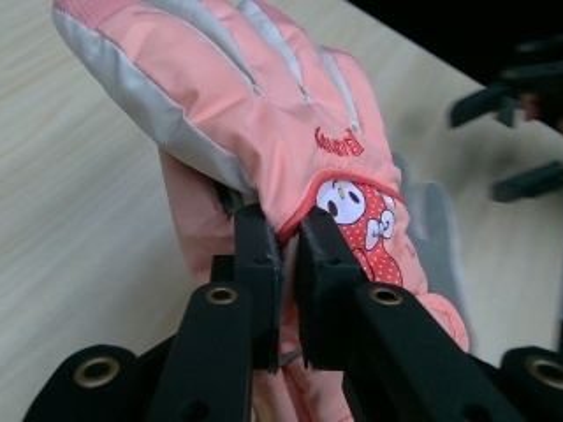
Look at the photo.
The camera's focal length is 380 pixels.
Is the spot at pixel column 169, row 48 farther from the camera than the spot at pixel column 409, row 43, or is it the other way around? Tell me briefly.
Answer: The spot at pixel column 409, row 43, by depth.
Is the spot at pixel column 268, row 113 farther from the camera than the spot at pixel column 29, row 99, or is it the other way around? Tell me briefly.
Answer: The spot at pixel column 29, row 99, by depth.
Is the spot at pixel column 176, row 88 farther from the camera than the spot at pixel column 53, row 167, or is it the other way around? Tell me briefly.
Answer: The spot at pixel column 53, row 167, by depth.
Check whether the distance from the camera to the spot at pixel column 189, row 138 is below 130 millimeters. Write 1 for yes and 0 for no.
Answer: 1
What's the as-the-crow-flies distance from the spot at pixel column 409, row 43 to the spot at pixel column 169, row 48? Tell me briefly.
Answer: Somewhere around 399 millimeters.
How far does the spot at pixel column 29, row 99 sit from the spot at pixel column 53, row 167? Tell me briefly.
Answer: 59 millimeters
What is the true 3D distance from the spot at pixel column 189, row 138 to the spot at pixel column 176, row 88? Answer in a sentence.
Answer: It's about 12 millimeters.
